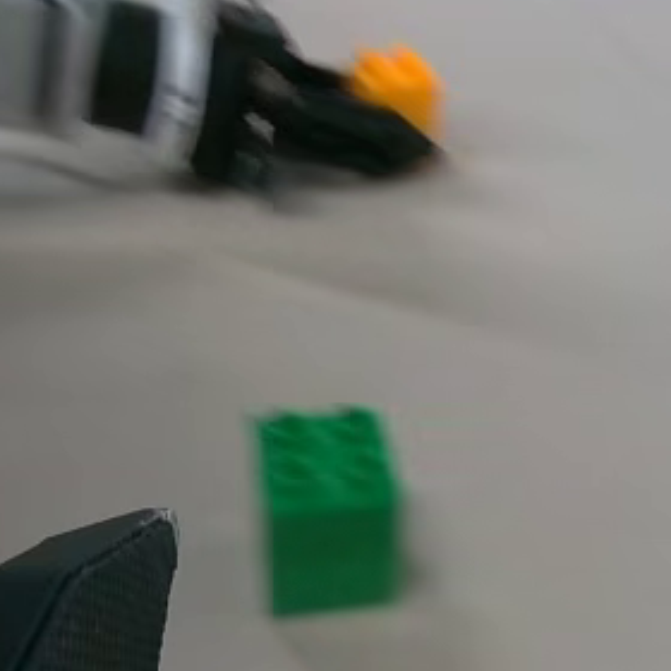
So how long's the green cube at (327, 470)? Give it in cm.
4.5

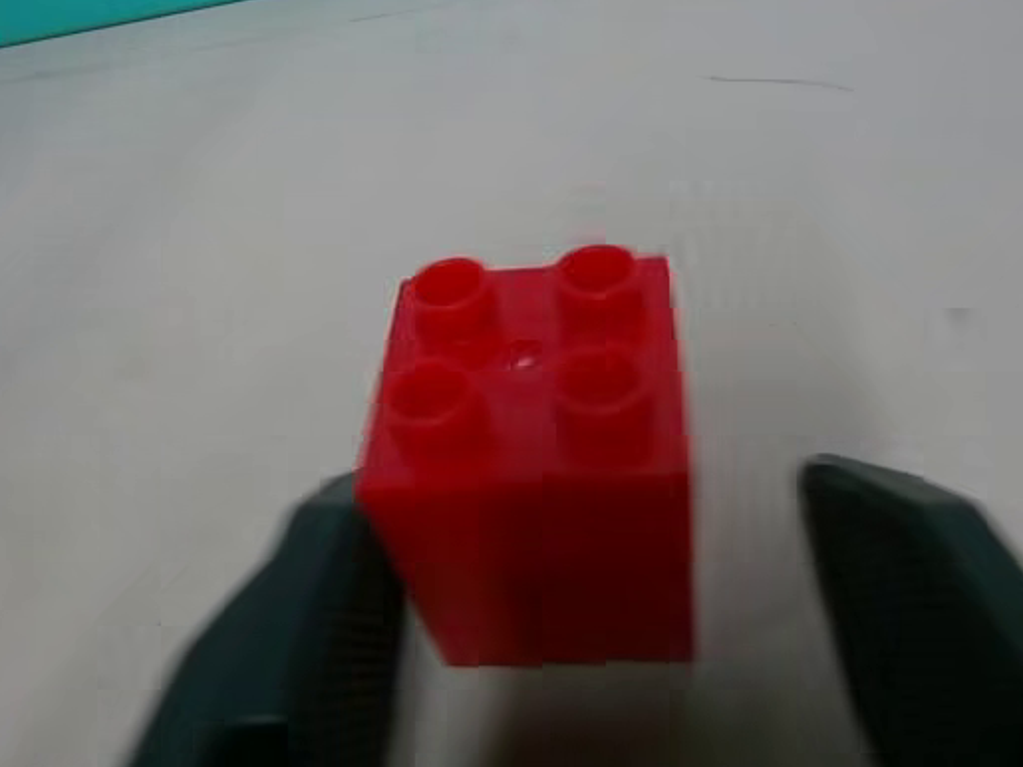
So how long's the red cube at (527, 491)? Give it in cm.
4.5

